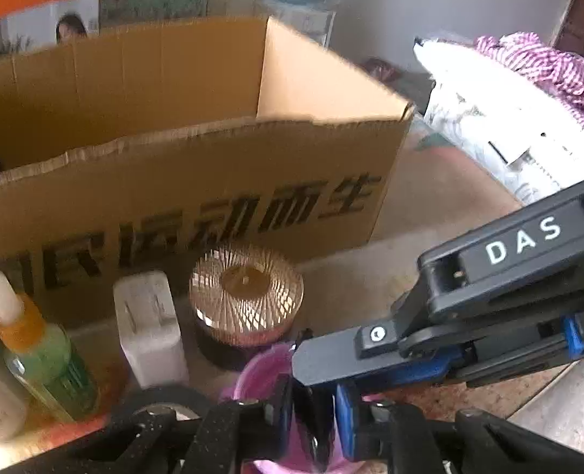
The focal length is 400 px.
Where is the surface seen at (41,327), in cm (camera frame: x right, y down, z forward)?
(-10.4, 3.4, 13.9)

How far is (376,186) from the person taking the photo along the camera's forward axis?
250 mm

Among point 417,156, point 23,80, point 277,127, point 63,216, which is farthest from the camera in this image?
point 417,156

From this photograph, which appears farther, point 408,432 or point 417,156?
point 417,156

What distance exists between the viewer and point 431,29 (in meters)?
1.920

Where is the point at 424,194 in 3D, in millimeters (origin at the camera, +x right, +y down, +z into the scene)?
(123, -42, 361)

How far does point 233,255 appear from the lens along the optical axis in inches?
8.31

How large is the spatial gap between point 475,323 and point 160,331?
0.129 metres

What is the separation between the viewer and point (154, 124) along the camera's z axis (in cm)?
37.3

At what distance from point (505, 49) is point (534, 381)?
54.4 cm

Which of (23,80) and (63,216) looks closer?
(63,216)

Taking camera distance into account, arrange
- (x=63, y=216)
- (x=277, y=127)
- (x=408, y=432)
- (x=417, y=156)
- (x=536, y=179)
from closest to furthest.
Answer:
(x=408, y=432)
(x=63, y=216)
(x=277, y=127)
(x=417, y=156)
(x=536, y=179)

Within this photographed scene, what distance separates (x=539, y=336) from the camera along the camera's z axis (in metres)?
0.138

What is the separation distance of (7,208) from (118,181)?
0.172 ft

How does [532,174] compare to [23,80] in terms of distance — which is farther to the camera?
[532,174]

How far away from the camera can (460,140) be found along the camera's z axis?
630 mm

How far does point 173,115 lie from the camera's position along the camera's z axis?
376mm

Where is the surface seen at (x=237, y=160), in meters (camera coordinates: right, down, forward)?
(-0.026, -0.037, 0.188)

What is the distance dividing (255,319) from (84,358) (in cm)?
10.6

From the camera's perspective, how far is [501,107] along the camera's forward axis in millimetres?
530

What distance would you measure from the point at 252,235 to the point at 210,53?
0.218m

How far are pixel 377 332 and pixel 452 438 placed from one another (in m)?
0.055

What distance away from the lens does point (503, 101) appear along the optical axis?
52.2 cm
